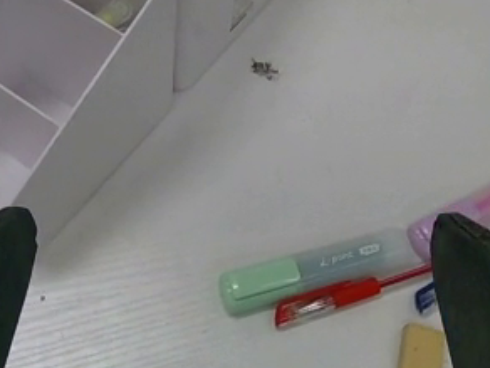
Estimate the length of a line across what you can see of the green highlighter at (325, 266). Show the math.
True size ≈ 12.1 cm
Opposite edges: (220, 297), (409, 243)
Size in pixels = √((409 - 220)² + (297 - 243)²) = 197 px
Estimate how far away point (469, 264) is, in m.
0.124
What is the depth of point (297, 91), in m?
0.459
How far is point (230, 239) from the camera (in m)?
0.397
